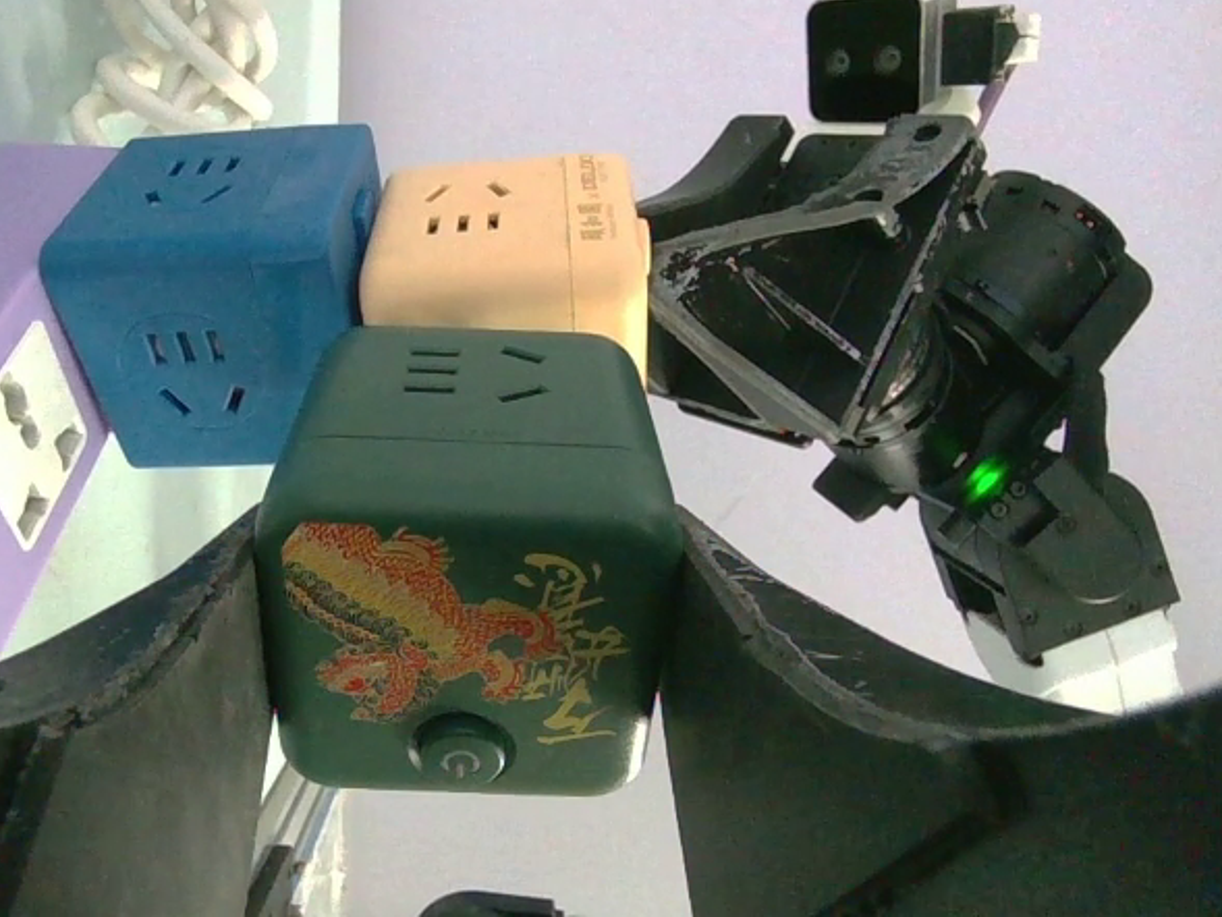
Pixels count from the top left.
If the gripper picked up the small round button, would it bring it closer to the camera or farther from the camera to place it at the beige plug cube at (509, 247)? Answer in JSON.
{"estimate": "farther"}
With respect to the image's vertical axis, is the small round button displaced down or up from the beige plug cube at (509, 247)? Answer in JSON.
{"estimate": "down"}
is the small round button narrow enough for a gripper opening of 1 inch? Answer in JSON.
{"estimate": true}
